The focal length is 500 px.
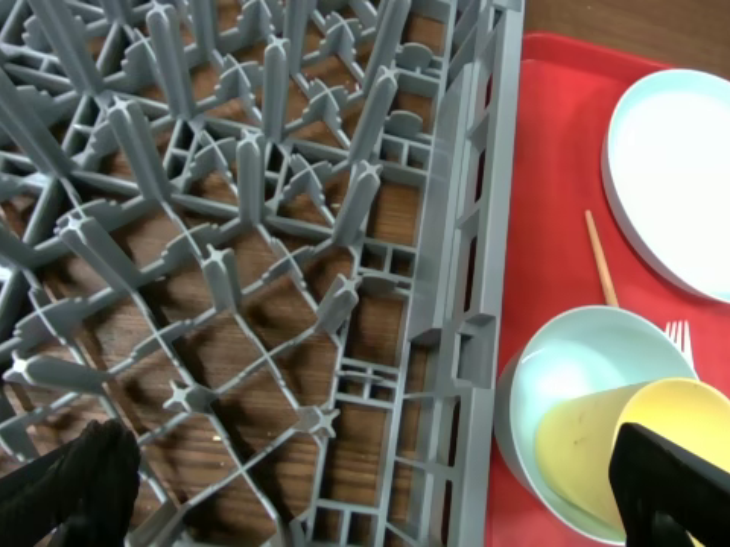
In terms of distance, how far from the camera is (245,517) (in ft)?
0.798

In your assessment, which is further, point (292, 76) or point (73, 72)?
point (292, 76)

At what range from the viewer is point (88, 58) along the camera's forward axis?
0.256 meters

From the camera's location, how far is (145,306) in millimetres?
253

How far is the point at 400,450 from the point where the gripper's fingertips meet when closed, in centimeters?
18.3

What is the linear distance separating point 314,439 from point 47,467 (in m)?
0.200

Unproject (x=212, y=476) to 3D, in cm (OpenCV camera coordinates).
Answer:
(-7.6, 10.2, 24.7)

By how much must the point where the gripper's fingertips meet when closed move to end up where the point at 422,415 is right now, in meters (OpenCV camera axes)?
(0.028, 0.039, 0.159)

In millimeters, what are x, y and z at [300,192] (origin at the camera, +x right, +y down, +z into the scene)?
(-37, -47, 285)

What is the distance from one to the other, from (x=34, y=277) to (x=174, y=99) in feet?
0.378

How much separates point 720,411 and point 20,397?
326 millimetres

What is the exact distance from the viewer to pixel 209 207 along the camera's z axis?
0.272 m

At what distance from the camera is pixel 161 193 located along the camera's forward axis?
0.857ft

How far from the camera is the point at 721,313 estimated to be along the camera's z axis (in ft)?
1.110

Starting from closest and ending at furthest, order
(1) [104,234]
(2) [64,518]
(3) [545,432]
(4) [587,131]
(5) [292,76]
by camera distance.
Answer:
1. (2) [64,518]
2. (1) [104,234]
3. (3) [545,432]
4. (5) [292,76]
5. (4) [587,131]

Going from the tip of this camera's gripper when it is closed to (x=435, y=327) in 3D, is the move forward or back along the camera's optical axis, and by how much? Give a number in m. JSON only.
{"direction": "forward", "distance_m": 0.140}

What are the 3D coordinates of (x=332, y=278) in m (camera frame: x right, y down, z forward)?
(-0.019, 0.003, 0.287)

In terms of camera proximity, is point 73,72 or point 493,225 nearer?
point 493,225

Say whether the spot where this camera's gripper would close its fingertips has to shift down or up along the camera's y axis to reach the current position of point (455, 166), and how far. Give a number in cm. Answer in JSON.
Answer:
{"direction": "up", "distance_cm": 9.1}

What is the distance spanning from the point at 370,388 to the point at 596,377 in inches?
5.64

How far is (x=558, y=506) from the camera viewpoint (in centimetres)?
23.3

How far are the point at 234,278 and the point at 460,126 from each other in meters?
0.146

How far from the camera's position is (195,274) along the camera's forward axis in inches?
10.81

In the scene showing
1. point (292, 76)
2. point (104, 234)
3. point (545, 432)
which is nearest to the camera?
point (104, 234)

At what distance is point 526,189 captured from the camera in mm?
333

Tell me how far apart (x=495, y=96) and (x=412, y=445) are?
184mm
